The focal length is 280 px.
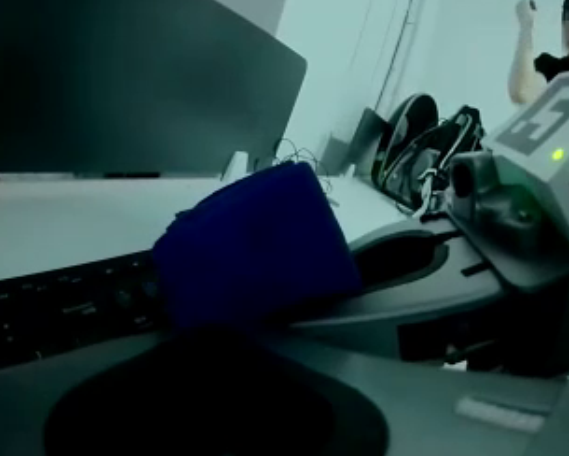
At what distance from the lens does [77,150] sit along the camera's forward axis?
23.6cm

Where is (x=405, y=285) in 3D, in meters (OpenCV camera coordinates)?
(0.050, 0.024, 0.118)

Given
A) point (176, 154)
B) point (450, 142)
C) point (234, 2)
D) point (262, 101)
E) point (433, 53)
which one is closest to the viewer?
point (176, 154)

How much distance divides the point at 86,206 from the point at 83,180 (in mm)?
60

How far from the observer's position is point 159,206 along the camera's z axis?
306 millimetres

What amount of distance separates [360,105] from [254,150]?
83.4cm

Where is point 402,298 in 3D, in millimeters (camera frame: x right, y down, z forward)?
(46, 27, 112)

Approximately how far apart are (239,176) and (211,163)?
6.8 cm

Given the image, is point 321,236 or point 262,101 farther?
point 262,101

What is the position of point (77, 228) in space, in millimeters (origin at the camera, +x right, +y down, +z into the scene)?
(-182, 6, 207)

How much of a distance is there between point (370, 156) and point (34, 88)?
1060 millimetres

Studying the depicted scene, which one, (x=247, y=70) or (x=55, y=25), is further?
(x=247, y=70)

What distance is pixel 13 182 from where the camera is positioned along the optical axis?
0.663 ft

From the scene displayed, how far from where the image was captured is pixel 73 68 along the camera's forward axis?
7.40 inches

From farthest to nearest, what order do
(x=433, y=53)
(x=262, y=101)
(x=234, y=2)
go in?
(x=433, y=53), (x=234, y=2), (x=262, y=101)

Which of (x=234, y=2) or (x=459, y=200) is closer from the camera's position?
(x=459, y=200)

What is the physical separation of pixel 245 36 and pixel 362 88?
2.890 feet

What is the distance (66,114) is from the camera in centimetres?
20.7

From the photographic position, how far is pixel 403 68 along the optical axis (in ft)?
4.14

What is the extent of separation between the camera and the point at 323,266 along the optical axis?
0.449ft

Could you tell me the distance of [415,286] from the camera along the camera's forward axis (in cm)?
11.5

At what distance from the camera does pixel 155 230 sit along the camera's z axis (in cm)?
26.5

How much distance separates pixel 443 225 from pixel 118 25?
12.44 inches
